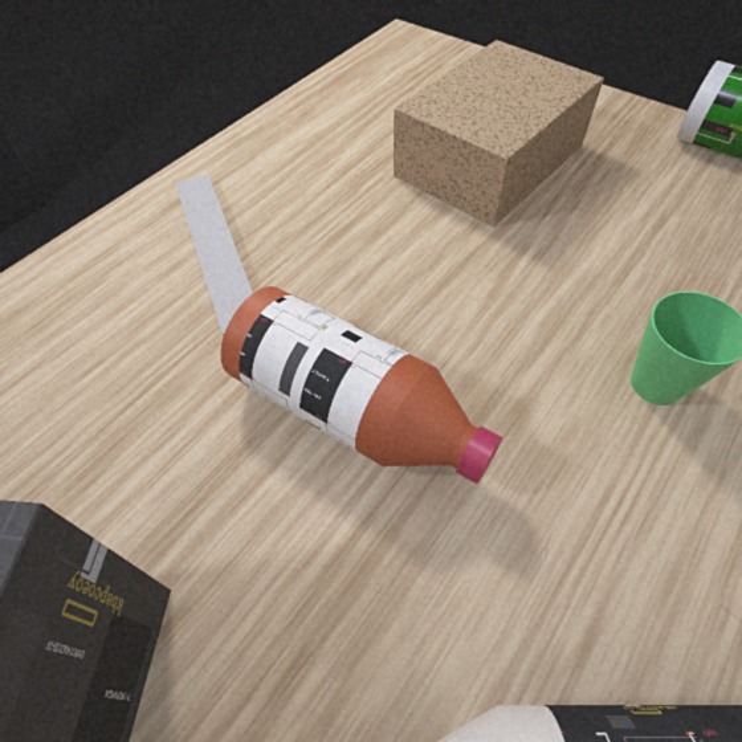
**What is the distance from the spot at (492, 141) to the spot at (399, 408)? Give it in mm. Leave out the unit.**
247

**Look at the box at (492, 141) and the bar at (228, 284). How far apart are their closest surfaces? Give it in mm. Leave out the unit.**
158

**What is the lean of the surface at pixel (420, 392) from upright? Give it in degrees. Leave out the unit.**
59

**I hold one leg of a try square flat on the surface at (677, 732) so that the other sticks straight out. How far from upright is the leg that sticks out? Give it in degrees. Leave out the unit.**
44

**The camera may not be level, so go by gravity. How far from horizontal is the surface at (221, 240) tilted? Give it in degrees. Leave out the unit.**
0

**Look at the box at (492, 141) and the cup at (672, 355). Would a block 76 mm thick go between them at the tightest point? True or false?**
True

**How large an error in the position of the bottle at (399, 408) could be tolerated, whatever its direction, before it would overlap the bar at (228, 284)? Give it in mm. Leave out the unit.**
21

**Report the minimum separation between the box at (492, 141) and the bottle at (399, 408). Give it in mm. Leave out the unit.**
178

